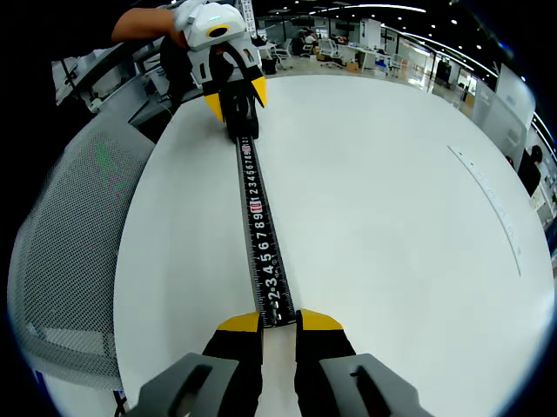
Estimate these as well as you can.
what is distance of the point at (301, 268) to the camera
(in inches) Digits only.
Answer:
5.6
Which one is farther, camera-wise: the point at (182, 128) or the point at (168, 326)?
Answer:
point at (182, 128)
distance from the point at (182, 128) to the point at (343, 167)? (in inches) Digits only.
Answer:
12.8
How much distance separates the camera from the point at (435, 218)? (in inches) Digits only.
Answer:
5.9
